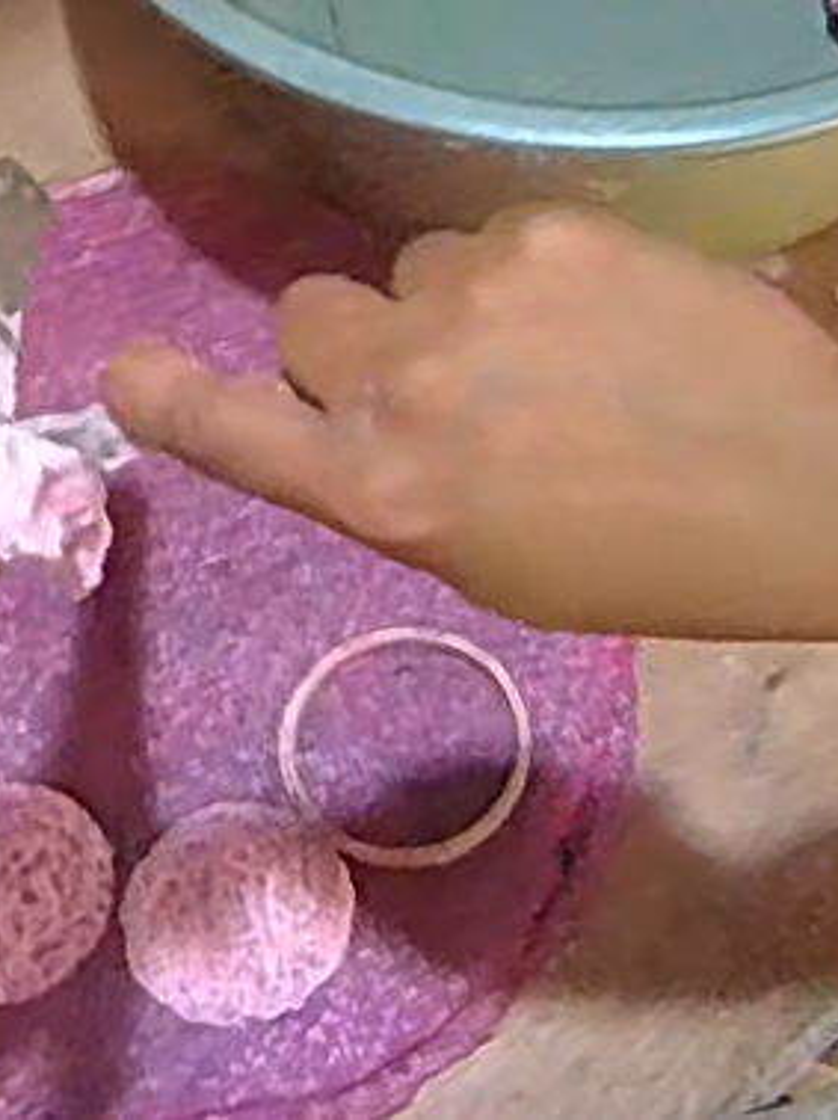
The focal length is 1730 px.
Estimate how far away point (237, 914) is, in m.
0.600
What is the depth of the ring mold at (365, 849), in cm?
62.5
